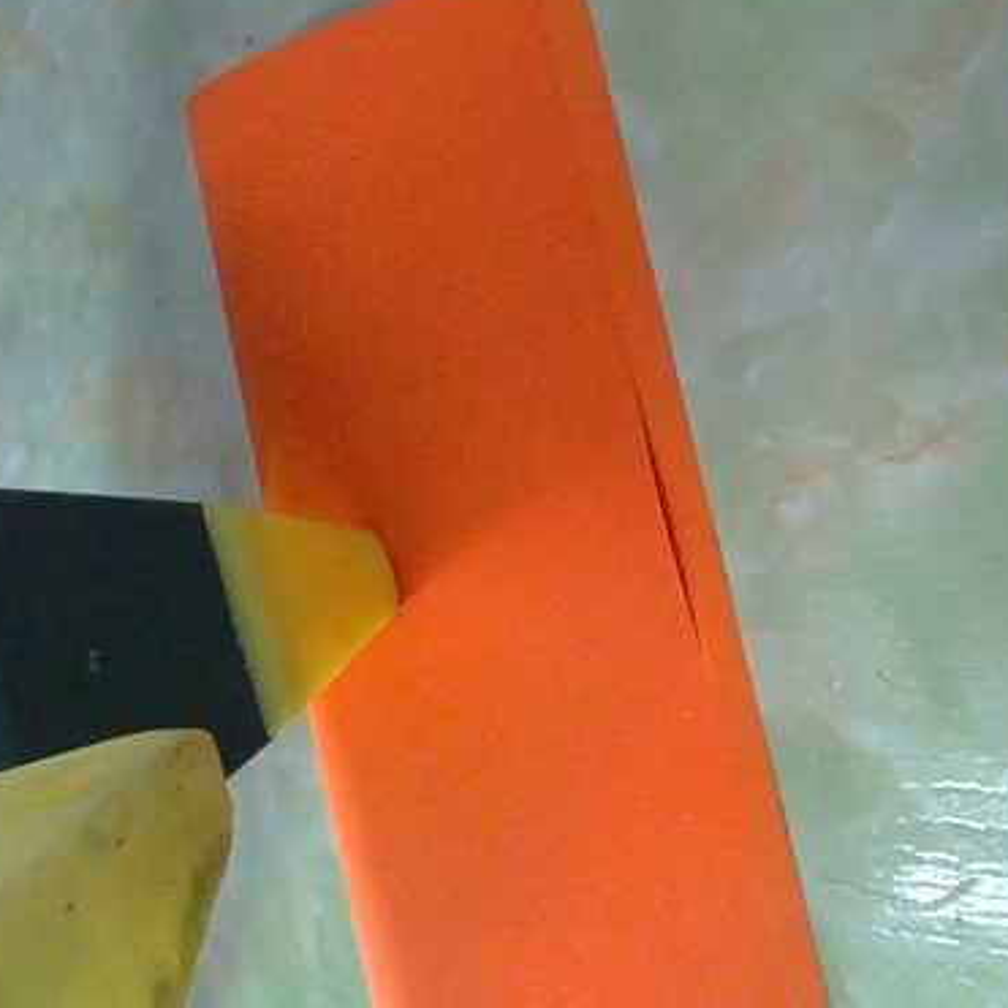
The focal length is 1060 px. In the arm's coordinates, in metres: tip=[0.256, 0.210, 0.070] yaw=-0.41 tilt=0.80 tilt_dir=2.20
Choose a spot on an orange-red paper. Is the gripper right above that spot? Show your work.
Orange-red paper: at (555, 802)
Spot straight below the gripper: (982, 612)
Gap right in the picture: about -0.082 m
Gap up in the picture: about -0.051 m
Picture right, in the arm's axes = (cos(yaw), sin(yaw)) = (cos(-0.41), sin(-0.41)) = (0.917, -0.399)
Picture up, in the arm's axes = (-sin(yaw), cos(yaw)) = (0.399, 0.917)
Move = gap right * picture right + gap up * picture up = -0.082 * (0.917, -0.399) + (-0.051) * (0.399, 0.917) = (-0.096, -0.014) m
New position = tip + move = (0.256, 0.210) + (-0.096, -0.014) = (0.160, 0.196) m
Length of the move = sqrt((-0.096)^2 + (-0.014)^2) = 0.097 m
Lined up (within 0.02 m)? 0.097 >= 0.02, so no
